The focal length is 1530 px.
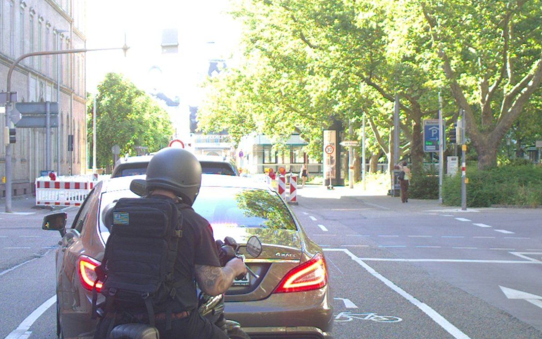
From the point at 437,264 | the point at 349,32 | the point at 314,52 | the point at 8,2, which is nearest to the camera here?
the point at 437,264

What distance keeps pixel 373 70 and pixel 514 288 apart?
53.0 meters

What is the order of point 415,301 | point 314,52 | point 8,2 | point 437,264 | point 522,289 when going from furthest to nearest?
point 314,52, point 8,2, point 437,264, point 522,289, point 415,301

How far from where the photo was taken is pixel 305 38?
7991 cm

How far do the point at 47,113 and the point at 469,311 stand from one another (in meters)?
49.9

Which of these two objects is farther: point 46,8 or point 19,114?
point 46,8

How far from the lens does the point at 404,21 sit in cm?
6114

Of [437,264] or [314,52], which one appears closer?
[437,264]

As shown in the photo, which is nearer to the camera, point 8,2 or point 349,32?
point 8,2

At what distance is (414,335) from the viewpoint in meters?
13.7

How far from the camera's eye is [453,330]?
14.2 meters

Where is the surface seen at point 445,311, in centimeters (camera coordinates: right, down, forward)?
(181, 147, 1597)

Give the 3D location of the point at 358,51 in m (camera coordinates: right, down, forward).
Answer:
(4.01, -5.36, 70.31)

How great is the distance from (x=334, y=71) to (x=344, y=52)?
201 inches

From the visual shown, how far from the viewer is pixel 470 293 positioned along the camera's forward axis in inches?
728

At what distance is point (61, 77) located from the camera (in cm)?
7745

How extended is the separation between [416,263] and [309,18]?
5304 cm

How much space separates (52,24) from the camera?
74.4m

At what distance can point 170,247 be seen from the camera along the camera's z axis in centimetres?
684

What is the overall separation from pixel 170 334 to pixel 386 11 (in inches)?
2150

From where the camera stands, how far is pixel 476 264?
78.8 feet

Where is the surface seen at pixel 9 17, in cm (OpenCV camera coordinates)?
(-1034, -597, 6055)

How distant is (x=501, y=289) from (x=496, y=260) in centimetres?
578
